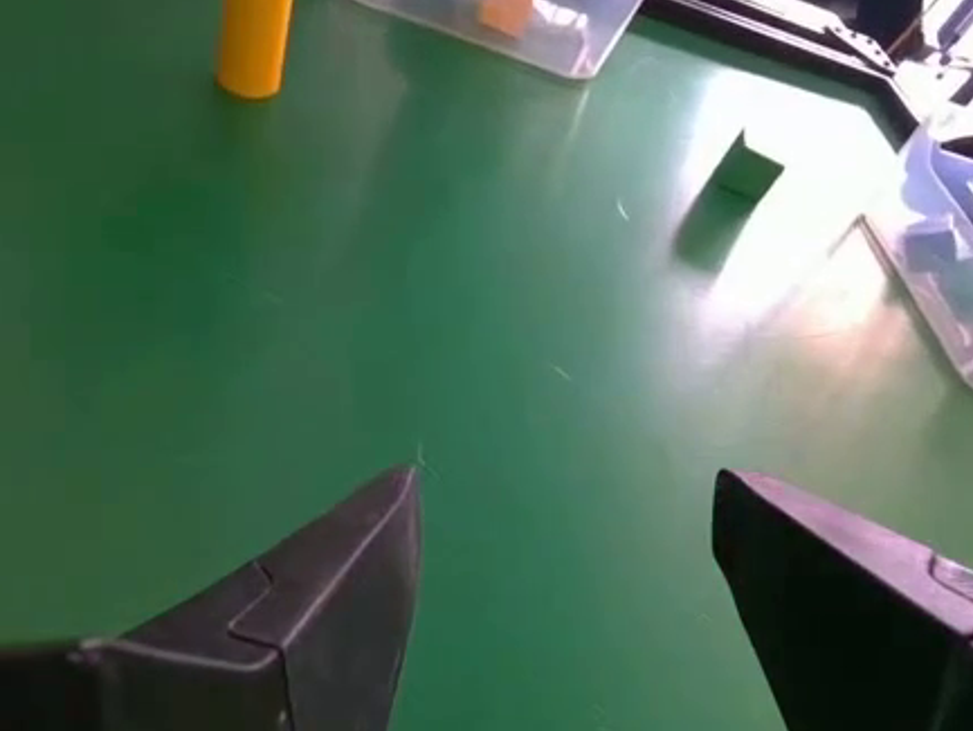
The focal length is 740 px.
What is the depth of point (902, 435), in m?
0.386
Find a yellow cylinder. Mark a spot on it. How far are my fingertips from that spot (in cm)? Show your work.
Where the fingertips would meet: at (584, 498), depth ≈ 10.9 cm
Yellow cylinder: at (255, 21), depth ≈ 32.9 cm
Ahead = object depth - fingertip depth = 32.9 - 10.9 = 22.0 cm
Right of the fingertips ≈ -12.7 cm
Down from the fingertips ≈ -17.6 cm
Distance = √(ahead² + right² + down²) = √(22.0² + (-12.7)² + (-17.6)²) = 30.9 cm
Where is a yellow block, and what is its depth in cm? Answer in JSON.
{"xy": [513, 10], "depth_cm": 46.2}
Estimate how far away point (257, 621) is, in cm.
6.3
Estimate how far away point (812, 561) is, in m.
0.080
